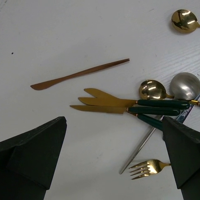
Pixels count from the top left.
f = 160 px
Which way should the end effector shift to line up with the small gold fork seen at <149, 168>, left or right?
right
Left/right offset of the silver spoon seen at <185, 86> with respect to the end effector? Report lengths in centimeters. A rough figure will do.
11cm to the right
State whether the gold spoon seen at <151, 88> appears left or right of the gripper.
right
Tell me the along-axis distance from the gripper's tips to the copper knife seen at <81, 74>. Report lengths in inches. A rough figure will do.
6in
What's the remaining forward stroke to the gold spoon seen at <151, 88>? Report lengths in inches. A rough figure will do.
4in
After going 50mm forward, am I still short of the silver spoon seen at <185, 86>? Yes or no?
yes
